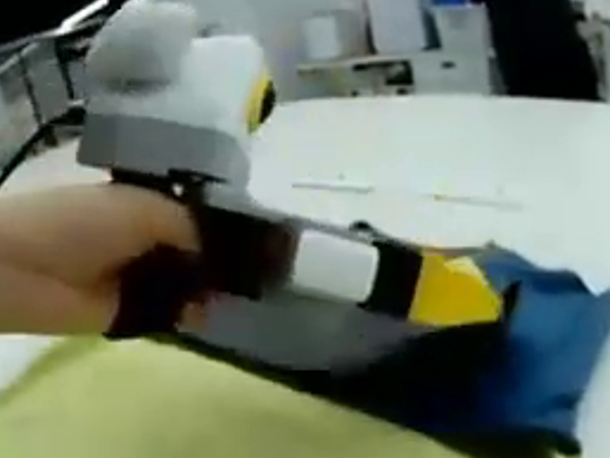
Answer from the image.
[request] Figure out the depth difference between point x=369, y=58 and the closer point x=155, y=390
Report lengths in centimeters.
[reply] 230.3
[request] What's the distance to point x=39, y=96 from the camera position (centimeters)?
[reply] 480.2
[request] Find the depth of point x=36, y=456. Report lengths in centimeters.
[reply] 25.0
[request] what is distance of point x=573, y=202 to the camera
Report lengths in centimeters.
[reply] 43.7
